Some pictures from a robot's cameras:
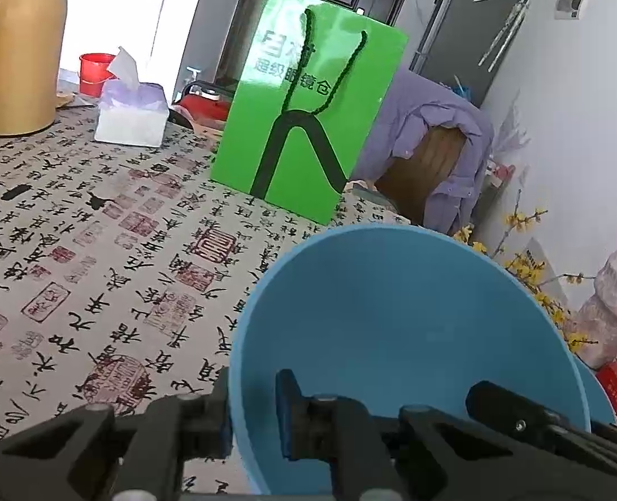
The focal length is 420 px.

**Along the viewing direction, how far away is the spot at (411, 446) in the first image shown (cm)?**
8.4

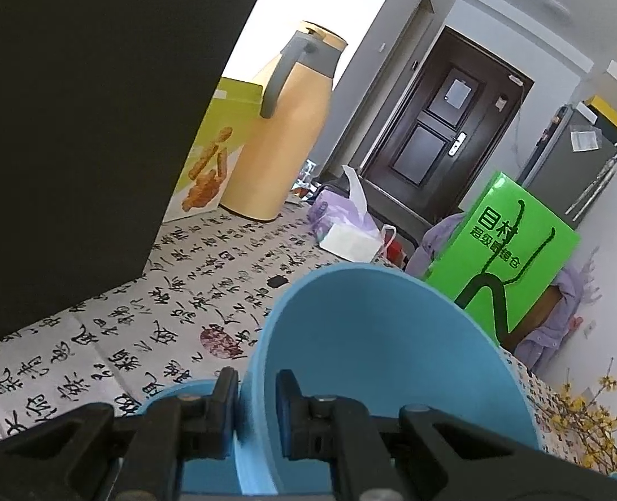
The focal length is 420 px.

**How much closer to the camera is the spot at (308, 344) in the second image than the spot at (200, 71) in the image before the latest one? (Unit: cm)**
288.7

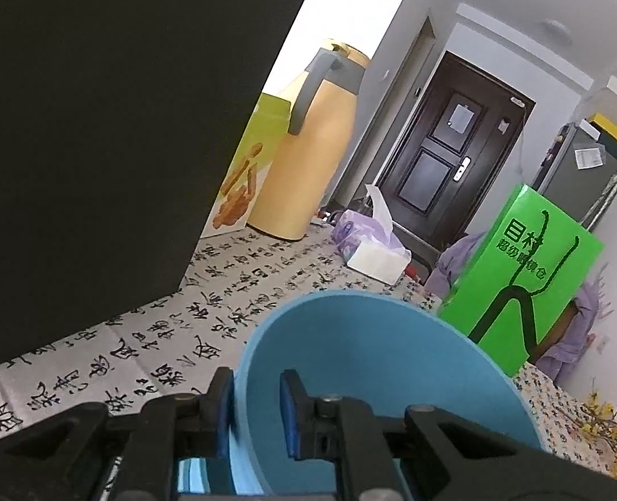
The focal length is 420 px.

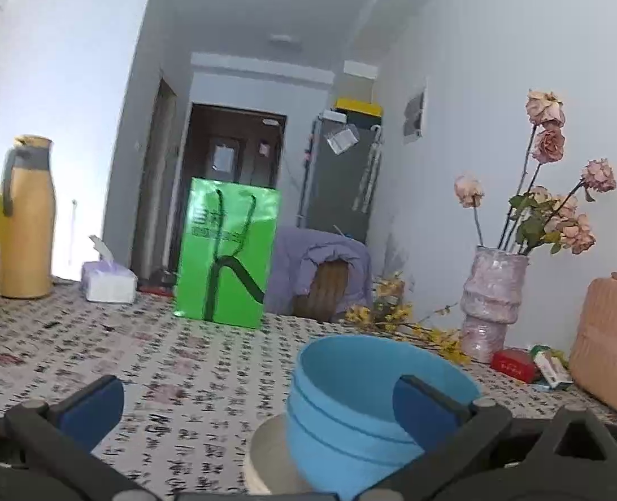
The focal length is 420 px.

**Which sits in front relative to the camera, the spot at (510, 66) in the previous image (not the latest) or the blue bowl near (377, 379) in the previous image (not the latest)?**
blue bowl near (377, 379) in the previous image (not the latest)

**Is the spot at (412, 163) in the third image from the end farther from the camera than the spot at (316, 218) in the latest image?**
yes

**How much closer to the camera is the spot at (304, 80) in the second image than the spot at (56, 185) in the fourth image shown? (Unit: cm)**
225.2

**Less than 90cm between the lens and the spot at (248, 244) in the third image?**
yes

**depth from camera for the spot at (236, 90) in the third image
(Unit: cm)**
31.6

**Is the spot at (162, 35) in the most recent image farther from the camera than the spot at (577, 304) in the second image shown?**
yes

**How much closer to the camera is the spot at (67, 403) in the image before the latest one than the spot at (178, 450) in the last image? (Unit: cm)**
12.6

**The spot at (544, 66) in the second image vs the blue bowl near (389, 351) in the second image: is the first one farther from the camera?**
yes

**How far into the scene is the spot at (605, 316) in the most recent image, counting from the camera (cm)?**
72.7

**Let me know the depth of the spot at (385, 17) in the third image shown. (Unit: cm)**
267.0

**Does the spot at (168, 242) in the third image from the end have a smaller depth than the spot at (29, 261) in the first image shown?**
no

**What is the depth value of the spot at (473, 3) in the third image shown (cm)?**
403.0

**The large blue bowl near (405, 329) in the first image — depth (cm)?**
20.2

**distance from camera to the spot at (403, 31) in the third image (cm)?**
304.7

